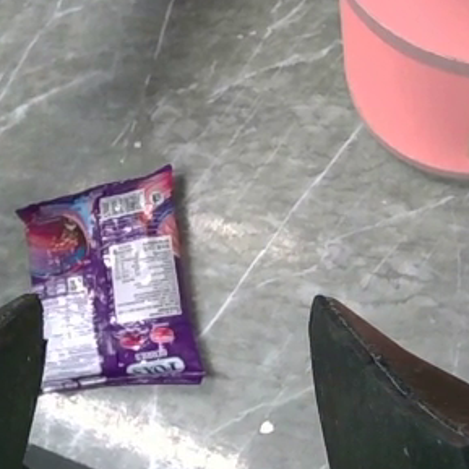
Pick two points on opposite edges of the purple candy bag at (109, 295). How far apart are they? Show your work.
True size ~ 14.9 cm
Edges: (93, 189), (123, 383)
Size in pixels = sqrt((123 - 93)**2 + (383 - 189)**2) = 196 px
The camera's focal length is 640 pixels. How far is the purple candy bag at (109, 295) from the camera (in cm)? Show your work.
Depth = focal length * true size / size in pixels = 640 * 14.9 / 196 = 48.7 cm
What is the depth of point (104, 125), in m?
0.540
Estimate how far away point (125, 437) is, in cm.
48.4
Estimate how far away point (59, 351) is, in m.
0.483
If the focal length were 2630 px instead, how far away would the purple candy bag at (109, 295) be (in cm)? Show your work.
Depth = focal length * true size / size in pixels = 2630 * 14.9 / 196 = 199.9 cm
